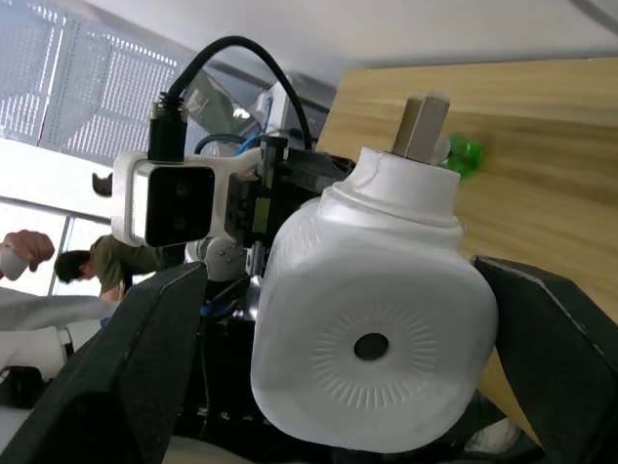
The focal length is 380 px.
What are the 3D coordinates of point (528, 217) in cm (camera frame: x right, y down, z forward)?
(20.1, -1.3, 34.5)

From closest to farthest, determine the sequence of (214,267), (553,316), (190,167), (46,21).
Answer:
(553,316) < (190,167) < (214,267) < (46,21)

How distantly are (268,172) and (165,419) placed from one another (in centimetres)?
13.8

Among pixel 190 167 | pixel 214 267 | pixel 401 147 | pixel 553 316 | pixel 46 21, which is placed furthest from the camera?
pixel 46 21

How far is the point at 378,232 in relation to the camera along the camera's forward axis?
83mm

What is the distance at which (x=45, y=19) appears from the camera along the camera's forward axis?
42.80 inches

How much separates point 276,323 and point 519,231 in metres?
0.33

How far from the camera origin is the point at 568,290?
0.07 meters

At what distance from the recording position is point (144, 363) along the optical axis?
0.06m

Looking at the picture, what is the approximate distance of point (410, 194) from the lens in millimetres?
84

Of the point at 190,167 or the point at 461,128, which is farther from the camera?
the point at 461,128

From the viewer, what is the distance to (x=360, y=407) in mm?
93

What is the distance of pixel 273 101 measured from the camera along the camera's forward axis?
1.04 m

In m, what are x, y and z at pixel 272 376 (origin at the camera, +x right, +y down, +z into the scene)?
(-0.009, 0.034, 0.090)

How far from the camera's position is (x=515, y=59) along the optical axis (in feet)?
1.33

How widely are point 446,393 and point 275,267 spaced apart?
51 millimetres

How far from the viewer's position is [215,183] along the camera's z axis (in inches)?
8.38

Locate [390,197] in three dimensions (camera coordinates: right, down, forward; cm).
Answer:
(1.8, -0.7, 8.4)

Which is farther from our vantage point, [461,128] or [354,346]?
[461,128]

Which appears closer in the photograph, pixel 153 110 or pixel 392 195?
pixel 392 195

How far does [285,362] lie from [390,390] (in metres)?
0.03

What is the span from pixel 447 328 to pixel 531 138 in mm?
348

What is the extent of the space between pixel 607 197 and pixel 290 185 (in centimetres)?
26.1
